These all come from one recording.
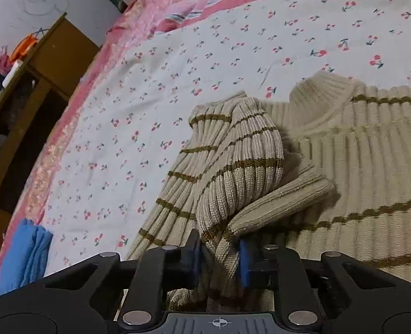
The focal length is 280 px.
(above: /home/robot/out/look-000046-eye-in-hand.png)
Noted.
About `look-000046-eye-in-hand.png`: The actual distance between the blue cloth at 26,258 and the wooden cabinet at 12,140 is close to eighty-eight centimetres.
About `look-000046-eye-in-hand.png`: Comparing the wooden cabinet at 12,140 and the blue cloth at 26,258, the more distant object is the wooden cabinet.
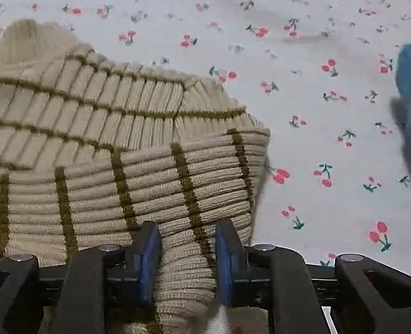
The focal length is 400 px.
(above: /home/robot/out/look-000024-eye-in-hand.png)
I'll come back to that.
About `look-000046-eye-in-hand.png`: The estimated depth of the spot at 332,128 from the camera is nineteen centimetres.
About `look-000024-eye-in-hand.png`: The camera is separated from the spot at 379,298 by seven centimetres.
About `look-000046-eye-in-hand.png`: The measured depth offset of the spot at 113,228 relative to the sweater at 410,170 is nineteen centimetres.
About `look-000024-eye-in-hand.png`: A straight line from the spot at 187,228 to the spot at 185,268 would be two centimetres long.
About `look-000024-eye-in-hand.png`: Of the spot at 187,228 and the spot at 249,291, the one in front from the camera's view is the spot at 249,291.
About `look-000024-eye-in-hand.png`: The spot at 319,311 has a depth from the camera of seven centimetres.
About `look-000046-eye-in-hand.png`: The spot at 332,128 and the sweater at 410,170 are seven centimetres apart.
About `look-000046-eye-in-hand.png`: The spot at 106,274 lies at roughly eight centimetres from the camera.
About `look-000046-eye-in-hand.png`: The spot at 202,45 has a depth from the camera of forty-one centimetres.
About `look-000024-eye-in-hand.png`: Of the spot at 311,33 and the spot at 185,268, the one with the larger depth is the spot at 311,33.
